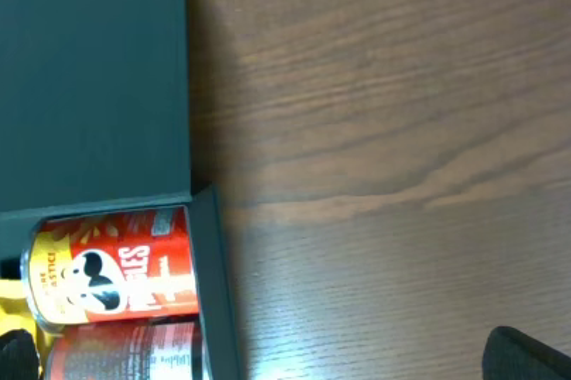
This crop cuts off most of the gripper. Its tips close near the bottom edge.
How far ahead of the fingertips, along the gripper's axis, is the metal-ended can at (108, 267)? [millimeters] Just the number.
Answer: 144
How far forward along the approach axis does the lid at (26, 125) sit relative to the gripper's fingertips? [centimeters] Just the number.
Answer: 17.9
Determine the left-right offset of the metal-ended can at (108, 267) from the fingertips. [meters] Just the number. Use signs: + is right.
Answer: -0.082
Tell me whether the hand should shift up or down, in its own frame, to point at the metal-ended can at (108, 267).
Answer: down
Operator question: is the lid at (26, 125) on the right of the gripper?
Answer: No
